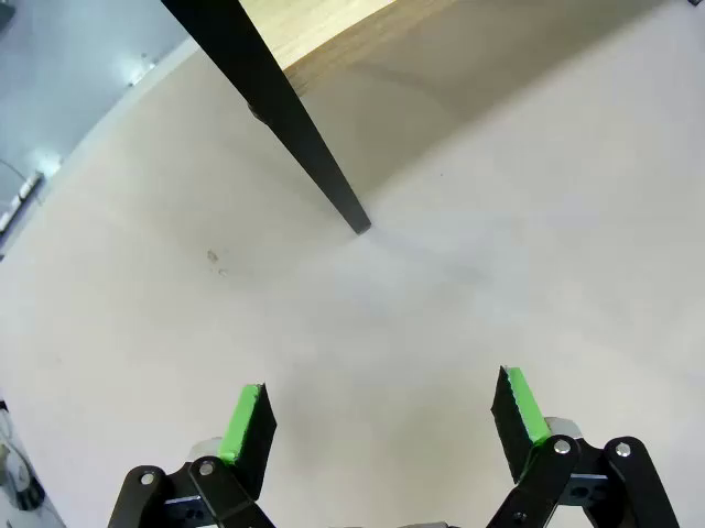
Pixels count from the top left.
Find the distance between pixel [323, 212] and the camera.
roughly 24.7cm
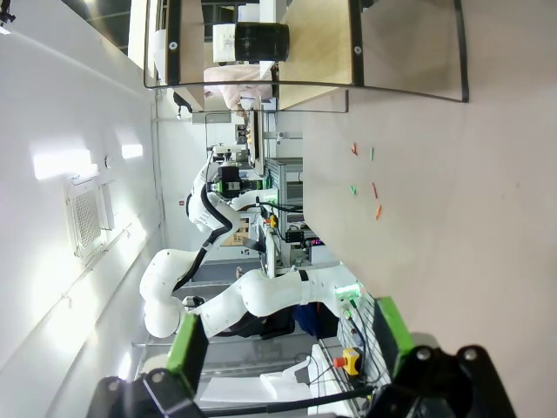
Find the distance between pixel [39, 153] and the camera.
roughly 189.2cm
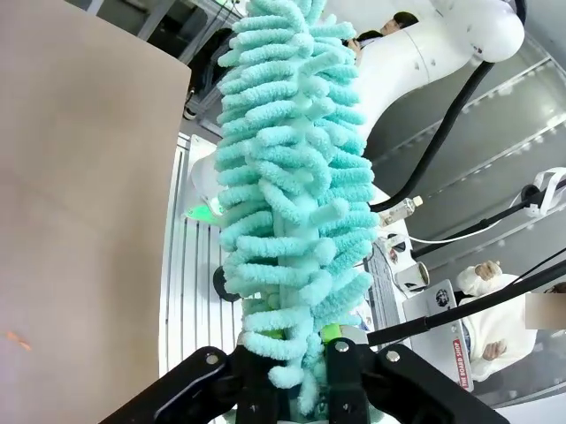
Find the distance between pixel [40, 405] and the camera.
roughly 22.3cm
